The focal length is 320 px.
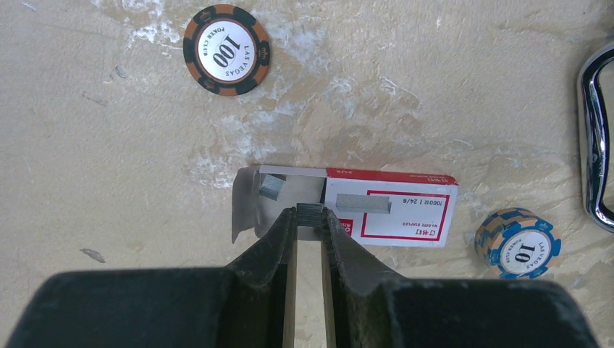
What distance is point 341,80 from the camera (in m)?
0.153

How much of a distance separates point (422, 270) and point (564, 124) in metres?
0.111

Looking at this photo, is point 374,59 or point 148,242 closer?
point 374,59

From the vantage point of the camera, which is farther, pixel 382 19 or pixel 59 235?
pixel 59 235

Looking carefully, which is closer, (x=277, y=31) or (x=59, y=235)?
(x=277, y=31)

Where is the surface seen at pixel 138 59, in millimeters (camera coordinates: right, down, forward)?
(-82, -56, 147)

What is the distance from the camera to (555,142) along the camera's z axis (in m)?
0.167

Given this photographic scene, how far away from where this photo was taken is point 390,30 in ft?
0.479

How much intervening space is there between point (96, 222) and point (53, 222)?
24 millimetres

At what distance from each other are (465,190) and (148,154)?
0.564ft

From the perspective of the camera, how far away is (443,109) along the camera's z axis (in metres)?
0.159

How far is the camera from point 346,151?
0.542 feet

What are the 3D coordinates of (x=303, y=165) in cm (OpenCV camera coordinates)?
(-0.5, -0.7, 16.7)

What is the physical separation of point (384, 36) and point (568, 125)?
110 mm

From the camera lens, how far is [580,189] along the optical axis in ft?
0.579

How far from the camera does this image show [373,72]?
15.2cm

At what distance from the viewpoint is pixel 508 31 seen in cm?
14.7

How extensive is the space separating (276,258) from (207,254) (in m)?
0.110

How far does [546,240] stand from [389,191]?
0.306 feet

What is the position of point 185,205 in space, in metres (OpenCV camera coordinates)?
(-0.070, 0.015, 0.173)

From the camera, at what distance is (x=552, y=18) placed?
0.479ft
